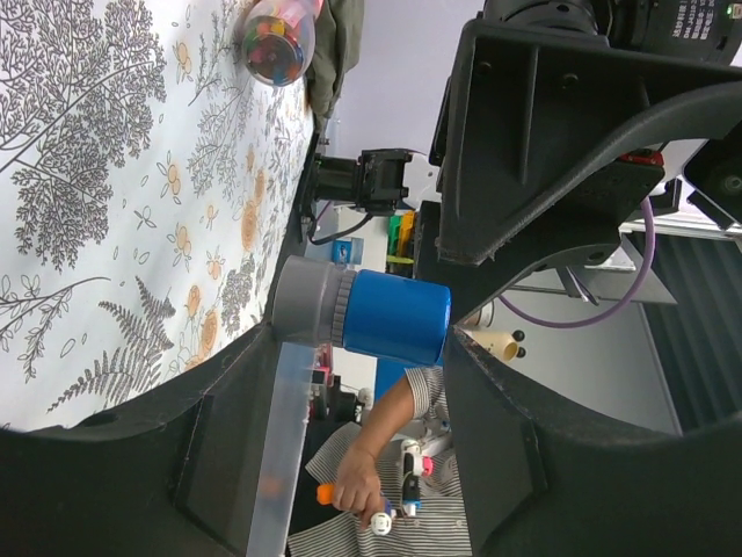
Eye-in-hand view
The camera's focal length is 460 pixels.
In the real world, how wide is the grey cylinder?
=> 2.2cm, roughly.
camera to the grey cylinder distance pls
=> Looks like 13.9cm.
